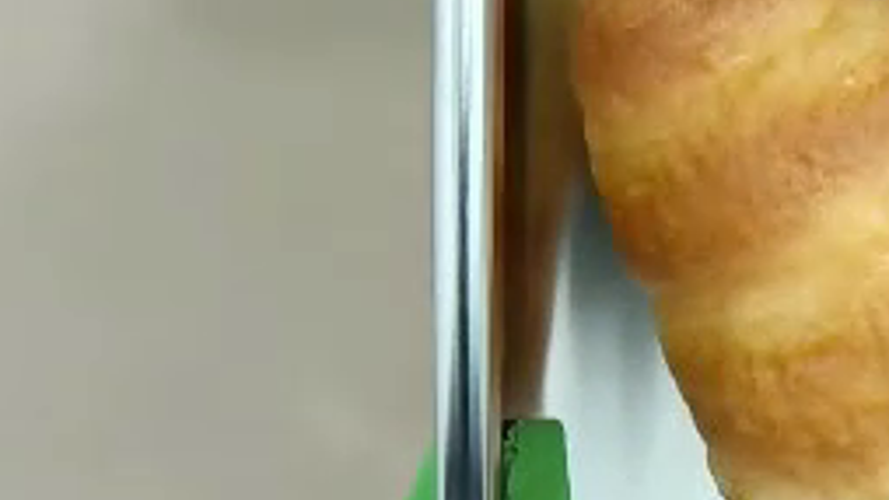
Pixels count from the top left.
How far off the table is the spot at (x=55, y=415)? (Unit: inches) 0.0 in
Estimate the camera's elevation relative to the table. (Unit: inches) 13.4 in
